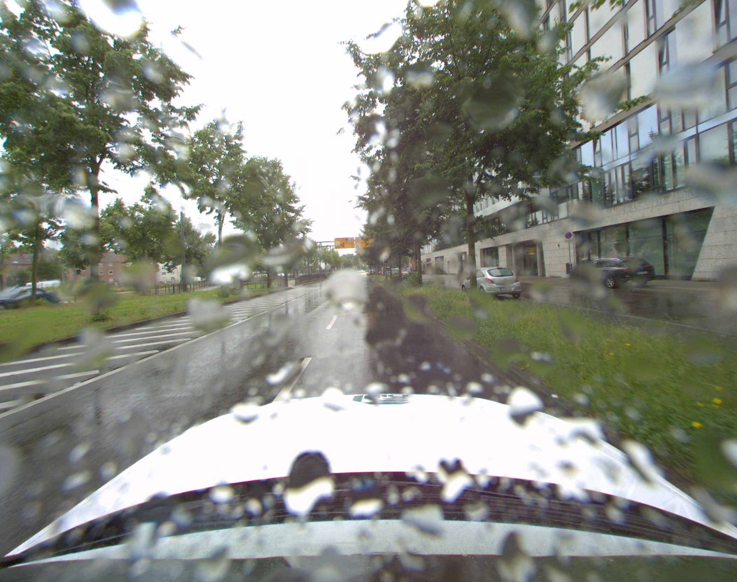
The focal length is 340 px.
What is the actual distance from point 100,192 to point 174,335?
4.53 metres

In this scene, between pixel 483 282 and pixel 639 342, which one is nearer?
pixel 639 342

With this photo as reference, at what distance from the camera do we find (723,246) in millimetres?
15056

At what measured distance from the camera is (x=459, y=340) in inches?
283

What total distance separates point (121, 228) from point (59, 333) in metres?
25.0

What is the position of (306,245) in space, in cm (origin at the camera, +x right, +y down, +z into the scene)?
(-930, -683, 5102)

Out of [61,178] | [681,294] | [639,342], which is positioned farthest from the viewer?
[681,294]

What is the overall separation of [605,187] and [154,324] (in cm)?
2668

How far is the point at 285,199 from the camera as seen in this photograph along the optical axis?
29072mm

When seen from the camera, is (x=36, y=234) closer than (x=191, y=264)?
Yes

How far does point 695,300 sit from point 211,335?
14.6 meters

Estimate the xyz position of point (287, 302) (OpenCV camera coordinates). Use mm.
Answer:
(-4396, 563, 18539)

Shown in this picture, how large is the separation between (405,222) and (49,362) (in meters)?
18.6

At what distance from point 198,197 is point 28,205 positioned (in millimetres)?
9282

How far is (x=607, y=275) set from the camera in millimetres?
16719

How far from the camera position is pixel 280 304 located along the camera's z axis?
17.1 m

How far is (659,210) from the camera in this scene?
18102 millimetres

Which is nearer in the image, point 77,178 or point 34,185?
point 77,178

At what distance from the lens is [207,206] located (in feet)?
72.4

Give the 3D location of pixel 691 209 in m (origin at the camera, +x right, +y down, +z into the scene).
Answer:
(16.09, -3.98, 16.28)

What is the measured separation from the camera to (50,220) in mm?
22533

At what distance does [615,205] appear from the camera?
21578 mm

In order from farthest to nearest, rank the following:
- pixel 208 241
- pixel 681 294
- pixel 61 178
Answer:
1. pixel 208 241
2. pixel 681 294
3. pixel 61 178
